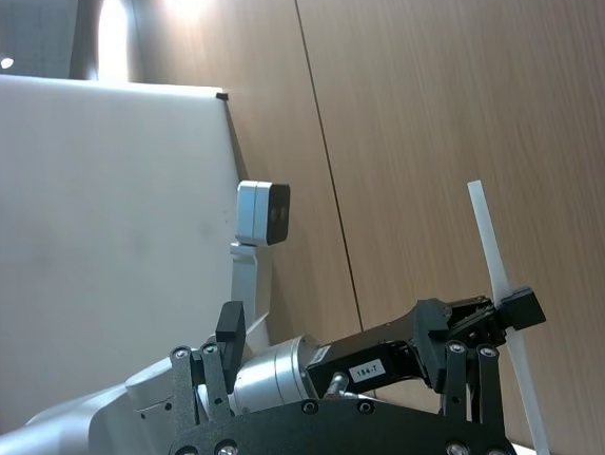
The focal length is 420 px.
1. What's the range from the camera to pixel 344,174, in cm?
Close to 67.1 centimetres.
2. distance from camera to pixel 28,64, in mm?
I'd estimate 3003 millimetres.
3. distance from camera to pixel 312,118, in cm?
It's 70.2 centimetres away.
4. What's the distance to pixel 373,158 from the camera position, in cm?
Roughly 60.9 centimetres.
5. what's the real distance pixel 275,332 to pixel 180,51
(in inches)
31.3 inches or so.
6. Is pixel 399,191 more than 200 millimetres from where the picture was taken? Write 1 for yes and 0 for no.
1
